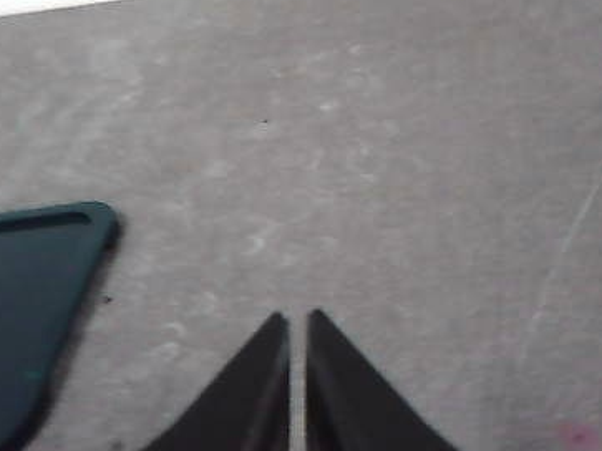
Estimate the distance between the camera and the point at x=463, y=271. Give it in cm. Number only.
32.2
Calculate the distance from the point at x=463, y=271 to the point at x=135, y=110. Give it in cm. Number only.
27.6
the depth at the point at x=58, y=178? Give it in cm. Number only.
44.4
